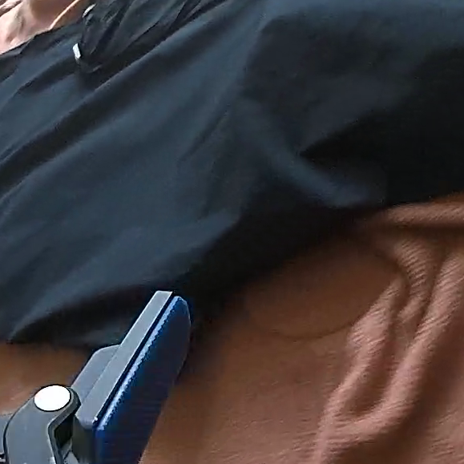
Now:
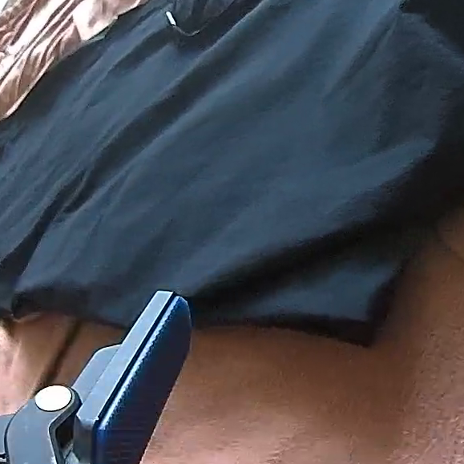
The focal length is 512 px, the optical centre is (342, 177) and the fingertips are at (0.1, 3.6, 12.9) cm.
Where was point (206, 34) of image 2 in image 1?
[105, 71]
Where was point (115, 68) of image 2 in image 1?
[23, 89]
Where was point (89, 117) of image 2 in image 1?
out of view
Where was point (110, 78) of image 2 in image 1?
[17, 97]
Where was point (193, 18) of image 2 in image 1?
[97, 53]
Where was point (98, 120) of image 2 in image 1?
[0, 137]
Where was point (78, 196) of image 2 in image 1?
out of view
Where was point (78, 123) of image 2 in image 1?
out of view
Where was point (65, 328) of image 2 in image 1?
out of view
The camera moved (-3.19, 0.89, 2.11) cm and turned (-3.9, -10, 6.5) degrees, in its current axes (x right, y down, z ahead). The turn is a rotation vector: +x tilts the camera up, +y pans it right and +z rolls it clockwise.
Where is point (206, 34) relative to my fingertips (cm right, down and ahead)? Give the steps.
In image 1: (105, 71)
Lens distortion: too large to triangulate
Depth by eye ≈ 28.2 cm
Right of the camera ≈ -7.9 cm
Down from the camera ≈ -8.3 cm
Offset = (right, down, depth) - fingertips = (-7.9, -8.3, 28.2) - (0.1, 3.6, 12.9) = (-8.0, -11.9, 15.3) cm
Is that point where the fingertips would close? no
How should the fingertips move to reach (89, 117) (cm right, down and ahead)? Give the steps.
In image 1: out of view, so can't triangulate
Depth by eye ≈ 30.5 cm
Right of the camera ≈ -16.6 cm
Down from the camera ≈ -3.9 cm
Offset = (right, down, depth) - fingertips = (-16.6, -3.9, 30.5) - (0.1, 3.6, 12.9) = (-16.7, -7.5, 17.6) cm
Is that point where the fingertips would close? no
